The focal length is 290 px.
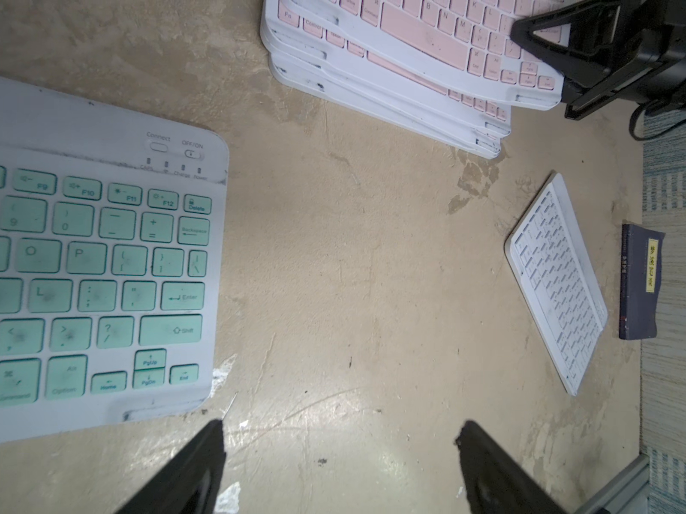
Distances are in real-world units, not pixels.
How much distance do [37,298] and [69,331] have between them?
19mm

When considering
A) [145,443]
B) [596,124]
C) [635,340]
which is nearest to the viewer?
[145,443]

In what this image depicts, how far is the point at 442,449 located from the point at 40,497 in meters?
0.277

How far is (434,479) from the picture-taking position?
269mm

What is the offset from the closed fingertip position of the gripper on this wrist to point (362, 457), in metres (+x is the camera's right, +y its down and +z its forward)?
(0.013, 0.099, 0.133)

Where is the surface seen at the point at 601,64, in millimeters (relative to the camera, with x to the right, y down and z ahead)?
(210, -147, 225)

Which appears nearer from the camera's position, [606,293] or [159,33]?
[159,33]

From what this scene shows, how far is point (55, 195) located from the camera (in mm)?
134

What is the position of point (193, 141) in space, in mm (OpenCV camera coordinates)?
(-81, -59, 157)

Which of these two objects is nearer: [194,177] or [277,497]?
[194,177]

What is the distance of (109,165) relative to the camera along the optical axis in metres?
0.142

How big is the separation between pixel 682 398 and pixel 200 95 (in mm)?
831

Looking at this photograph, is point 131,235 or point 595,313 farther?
point 595,313

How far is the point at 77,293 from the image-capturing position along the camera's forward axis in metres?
0.140

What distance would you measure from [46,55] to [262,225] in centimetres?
11.8

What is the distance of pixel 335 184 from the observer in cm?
20.1

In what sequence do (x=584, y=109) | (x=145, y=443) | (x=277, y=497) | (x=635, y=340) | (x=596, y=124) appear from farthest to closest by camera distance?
1. (x=635, y=340)
2. (x=596, y=124)
3. (x=584, y=109)
4. (x=277, y=497)
5. (x=145, y=443)

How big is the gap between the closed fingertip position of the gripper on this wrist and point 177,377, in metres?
0.114

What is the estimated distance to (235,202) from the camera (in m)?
0.171

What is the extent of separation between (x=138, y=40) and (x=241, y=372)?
0.585ft

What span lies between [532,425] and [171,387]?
0.393 meters

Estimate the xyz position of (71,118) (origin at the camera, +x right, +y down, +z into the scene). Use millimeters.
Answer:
(-127, -61, 135)

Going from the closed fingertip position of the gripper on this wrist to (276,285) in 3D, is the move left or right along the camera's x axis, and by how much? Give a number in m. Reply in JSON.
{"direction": "left", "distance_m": 0.045}

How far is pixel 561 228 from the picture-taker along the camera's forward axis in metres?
0.351

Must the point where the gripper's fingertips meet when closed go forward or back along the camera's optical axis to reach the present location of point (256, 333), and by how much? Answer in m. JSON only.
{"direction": "forward", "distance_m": 0.086}

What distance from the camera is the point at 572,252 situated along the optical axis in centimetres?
36.9

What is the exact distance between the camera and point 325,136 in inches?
7.69
